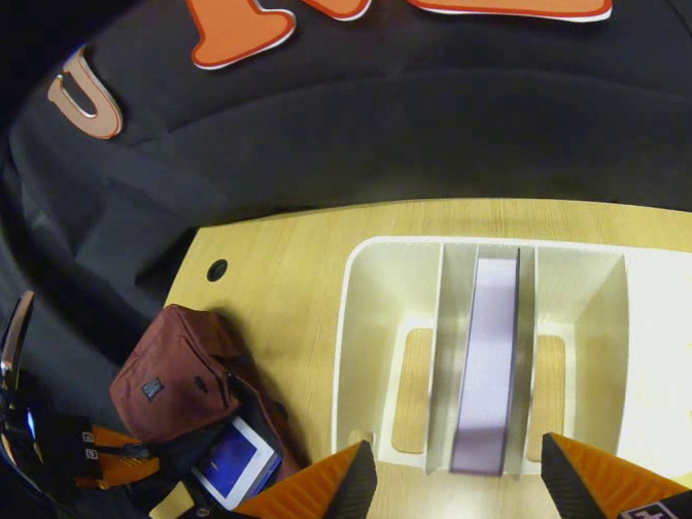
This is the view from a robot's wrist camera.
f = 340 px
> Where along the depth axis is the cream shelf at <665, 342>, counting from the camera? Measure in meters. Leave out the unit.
0.161
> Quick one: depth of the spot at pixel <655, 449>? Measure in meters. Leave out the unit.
0.125
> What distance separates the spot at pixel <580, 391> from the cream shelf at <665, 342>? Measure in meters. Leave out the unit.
0.162
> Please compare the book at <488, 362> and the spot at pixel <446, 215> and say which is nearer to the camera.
book at <488, 362>
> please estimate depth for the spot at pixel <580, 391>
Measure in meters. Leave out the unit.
0.282
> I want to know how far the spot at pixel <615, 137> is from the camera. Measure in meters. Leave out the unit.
0.242
